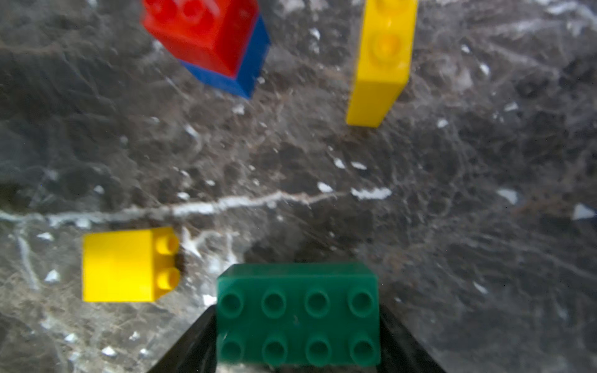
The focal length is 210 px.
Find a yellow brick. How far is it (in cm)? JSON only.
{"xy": [390, 16], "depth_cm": 6.5}
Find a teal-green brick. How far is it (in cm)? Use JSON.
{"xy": [297, 314], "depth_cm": 7.7}
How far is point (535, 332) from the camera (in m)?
0.089
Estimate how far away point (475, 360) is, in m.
0.092
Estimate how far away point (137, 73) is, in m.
0.123
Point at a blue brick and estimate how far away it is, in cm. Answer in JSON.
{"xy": [239, 86], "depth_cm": 10.0}
